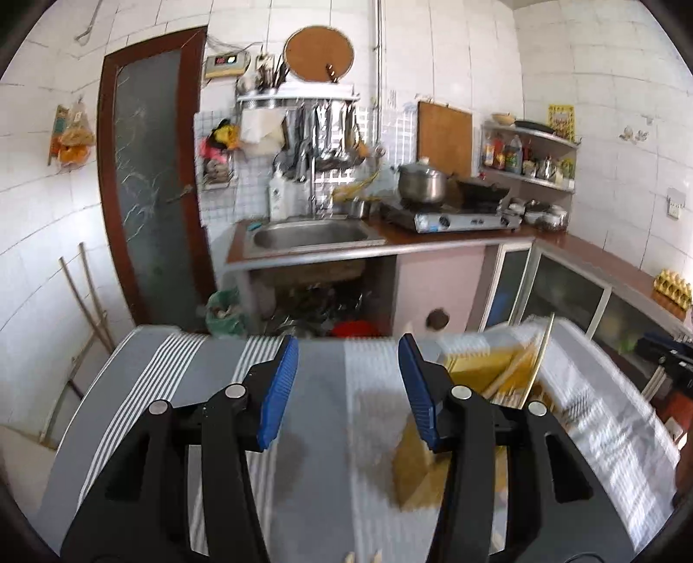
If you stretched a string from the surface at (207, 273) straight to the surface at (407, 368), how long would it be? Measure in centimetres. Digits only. 151.4
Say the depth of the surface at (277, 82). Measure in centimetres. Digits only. 102.1
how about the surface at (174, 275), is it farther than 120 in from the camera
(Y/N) N
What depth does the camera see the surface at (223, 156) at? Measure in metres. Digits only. 1.108
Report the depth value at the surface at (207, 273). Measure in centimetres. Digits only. 137.3
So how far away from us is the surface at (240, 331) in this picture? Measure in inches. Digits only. 42.8
